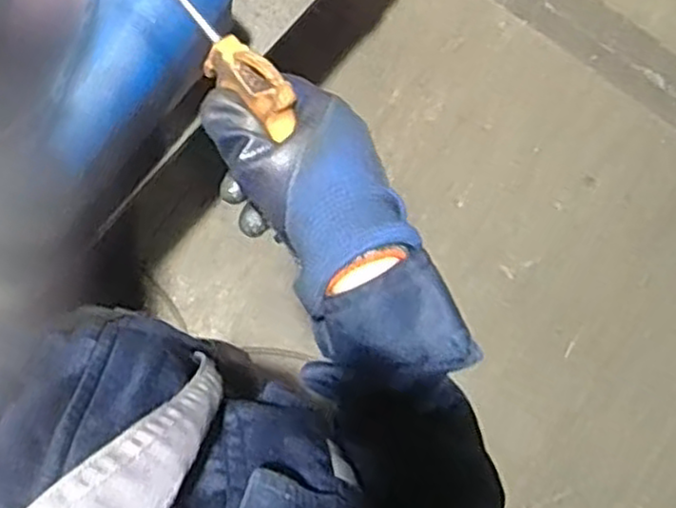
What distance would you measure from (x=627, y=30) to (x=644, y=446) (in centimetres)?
80.0

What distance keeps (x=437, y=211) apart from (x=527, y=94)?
318 millimetres

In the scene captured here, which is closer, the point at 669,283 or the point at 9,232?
the point at 9,232

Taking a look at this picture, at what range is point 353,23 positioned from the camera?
1501 mm

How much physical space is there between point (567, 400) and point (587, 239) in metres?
0.31

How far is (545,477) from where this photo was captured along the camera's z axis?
1.39 metres

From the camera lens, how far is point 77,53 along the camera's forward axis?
2.278ft

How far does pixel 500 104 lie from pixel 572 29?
8.84 inches

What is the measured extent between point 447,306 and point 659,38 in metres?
1.36

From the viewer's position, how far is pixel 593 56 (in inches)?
59.48

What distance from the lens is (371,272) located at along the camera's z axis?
1.121 feet

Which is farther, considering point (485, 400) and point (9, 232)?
point (485, 400)

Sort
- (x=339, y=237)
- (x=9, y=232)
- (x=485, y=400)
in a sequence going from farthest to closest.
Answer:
1. (x=485, y=400)
2. (x=9, y=232)
3. (x=339, y=237)

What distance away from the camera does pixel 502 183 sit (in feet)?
4.76

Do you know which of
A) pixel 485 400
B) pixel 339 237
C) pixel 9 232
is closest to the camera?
pixel 339 237

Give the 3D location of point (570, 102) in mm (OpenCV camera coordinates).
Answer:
(465, -316, 1501)

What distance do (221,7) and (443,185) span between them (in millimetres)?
757

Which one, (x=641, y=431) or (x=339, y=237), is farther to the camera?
(x=641, y=431)

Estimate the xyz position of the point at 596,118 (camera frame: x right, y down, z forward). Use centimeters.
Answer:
(51.4, -28.3, 150.6)

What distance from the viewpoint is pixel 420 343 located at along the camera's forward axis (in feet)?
1.14

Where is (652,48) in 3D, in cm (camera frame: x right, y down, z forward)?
(62.5, -42.3, 149.6)

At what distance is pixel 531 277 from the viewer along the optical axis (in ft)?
4.74

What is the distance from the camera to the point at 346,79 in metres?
1.45
